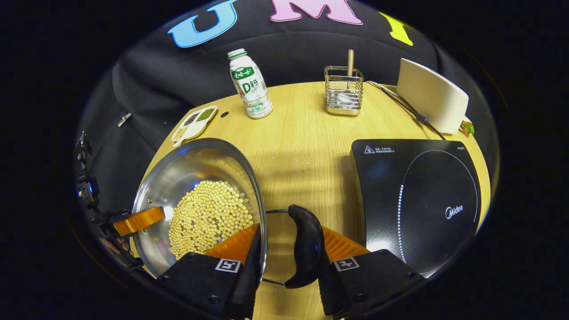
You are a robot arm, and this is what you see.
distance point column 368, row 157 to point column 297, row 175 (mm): 107
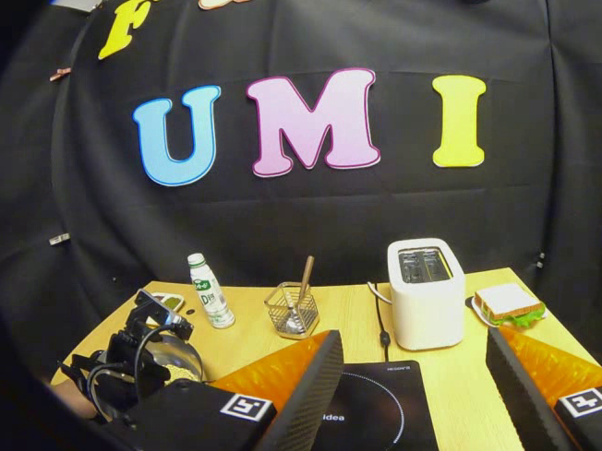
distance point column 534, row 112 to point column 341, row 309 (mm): 977
